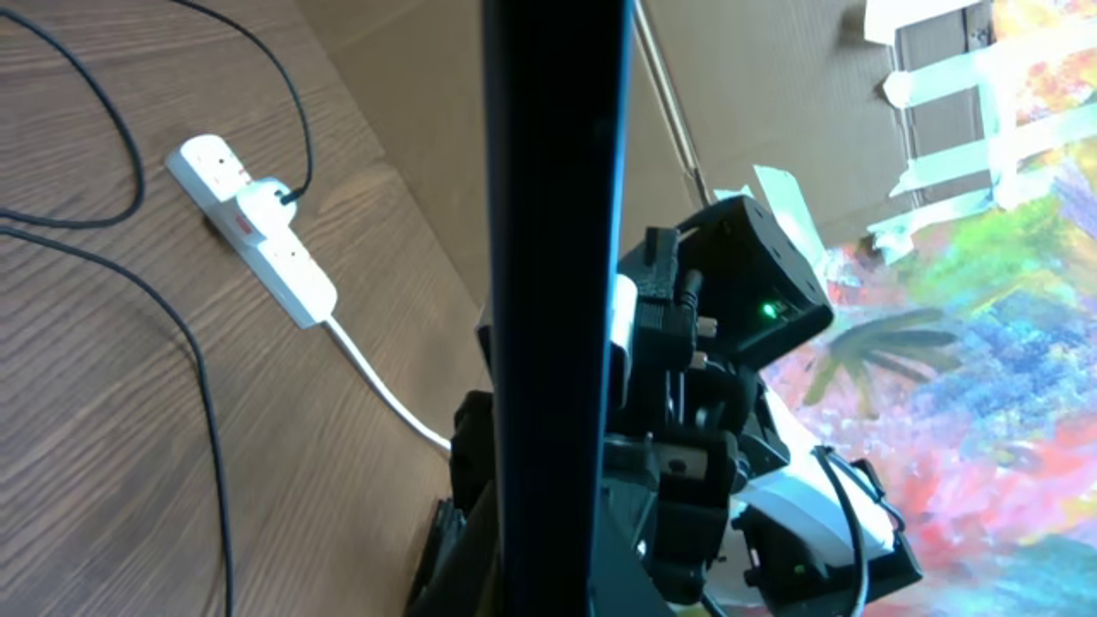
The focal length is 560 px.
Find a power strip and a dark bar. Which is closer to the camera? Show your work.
Power strip: at (237, 199), depth ~ 49.4 cm
Dark bar: at (557, 48), depth ~ 4.3 cm
Compare the depths: 4.3 < 49.4
Answer: dark bar
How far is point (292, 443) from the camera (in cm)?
52.1
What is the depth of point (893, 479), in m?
1.176
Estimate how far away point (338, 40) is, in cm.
81.3
